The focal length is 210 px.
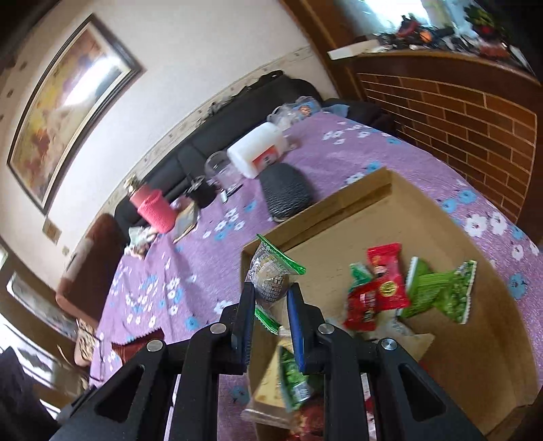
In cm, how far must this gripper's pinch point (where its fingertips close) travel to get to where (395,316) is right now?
10.2

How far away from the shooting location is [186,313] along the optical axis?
26.1 centimetres

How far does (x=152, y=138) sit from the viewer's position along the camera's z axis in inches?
52.93

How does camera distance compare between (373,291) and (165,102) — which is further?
(165,102)

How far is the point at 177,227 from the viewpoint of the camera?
1.639 feet

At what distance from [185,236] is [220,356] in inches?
16.82

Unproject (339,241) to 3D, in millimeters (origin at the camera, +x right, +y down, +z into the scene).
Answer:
(80, 8, 226)

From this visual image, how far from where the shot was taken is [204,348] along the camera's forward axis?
64 mm

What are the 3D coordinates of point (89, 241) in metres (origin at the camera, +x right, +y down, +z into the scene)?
(-1.434, 0.060, 1.214)

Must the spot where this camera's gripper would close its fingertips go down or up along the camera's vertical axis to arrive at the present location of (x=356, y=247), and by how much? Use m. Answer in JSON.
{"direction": "up", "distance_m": 0.022}

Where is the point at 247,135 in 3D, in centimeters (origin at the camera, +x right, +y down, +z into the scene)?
(-4.3, -20.4, 39.7)

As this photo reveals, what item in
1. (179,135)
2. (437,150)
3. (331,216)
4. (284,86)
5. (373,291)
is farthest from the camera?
(179,135)

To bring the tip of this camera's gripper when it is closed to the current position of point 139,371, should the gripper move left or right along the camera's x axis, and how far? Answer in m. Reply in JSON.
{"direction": "left", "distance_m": 0.047}

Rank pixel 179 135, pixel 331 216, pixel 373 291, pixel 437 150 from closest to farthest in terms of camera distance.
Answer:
pixel 373 291
pixel 331 216
pixel 437 150
pixel 179 135

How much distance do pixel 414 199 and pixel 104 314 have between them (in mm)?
789

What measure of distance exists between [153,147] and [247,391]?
1743mm

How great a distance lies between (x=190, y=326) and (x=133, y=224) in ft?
5.19

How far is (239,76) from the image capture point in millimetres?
1217

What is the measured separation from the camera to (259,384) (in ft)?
0.46

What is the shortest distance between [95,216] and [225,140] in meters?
1.53

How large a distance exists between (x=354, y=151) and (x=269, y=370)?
323 millimetres

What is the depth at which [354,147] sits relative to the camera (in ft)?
1.00

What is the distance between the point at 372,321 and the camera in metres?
0.14

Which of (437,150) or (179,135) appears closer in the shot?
(437,150)

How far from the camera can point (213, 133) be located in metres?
1.27

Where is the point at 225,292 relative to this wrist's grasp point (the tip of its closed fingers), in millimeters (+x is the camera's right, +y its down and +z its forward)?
(-59, 42, 141)

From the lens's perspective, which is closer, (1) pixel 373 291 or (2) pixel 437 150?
(1) pixel 373 291
